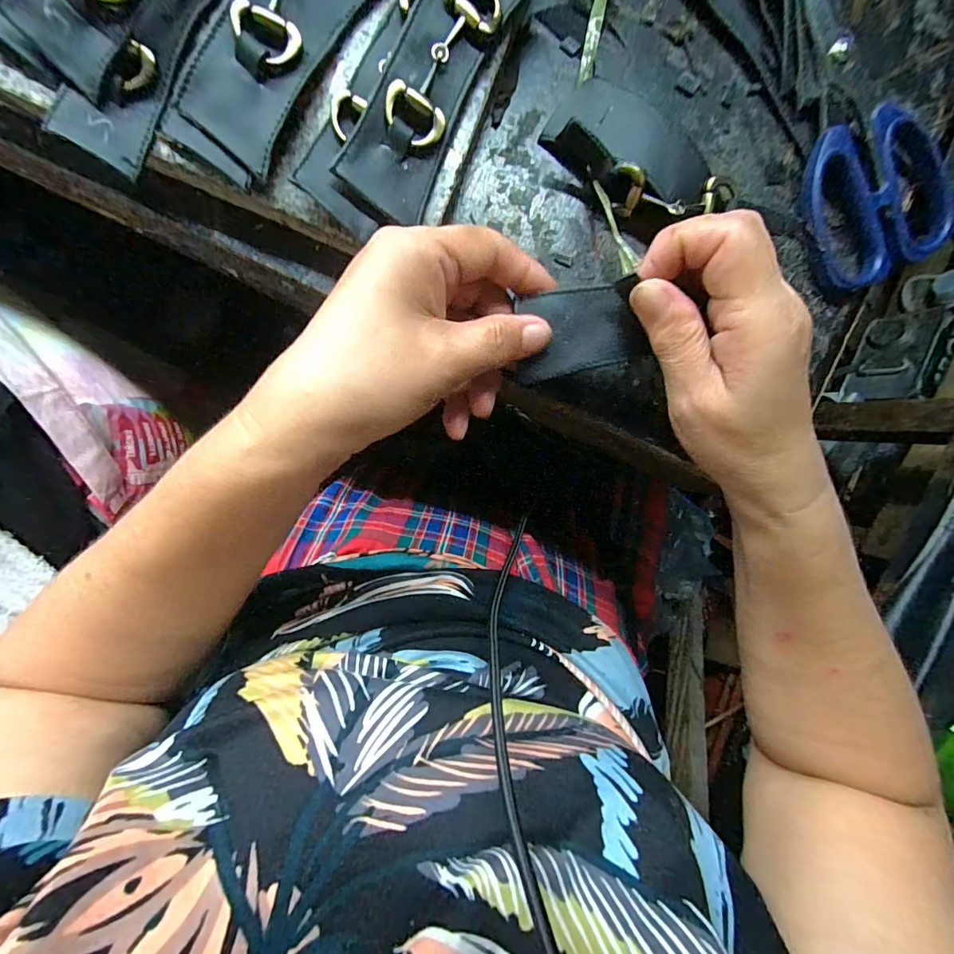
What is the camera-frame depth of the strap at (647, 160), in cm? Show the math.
Edge pixels: (590, 79), (719, 212)
Physical size parallel to the image plane ≈ 9.2 cm
Size in the image = √((719 - 590)² + (212 - 79)²) = 185 px
Focal length ≈ 450 px
Distance from the camera = focal length · physical size / size in the image = 450 · 9.2 / 185 = 22.4 cm
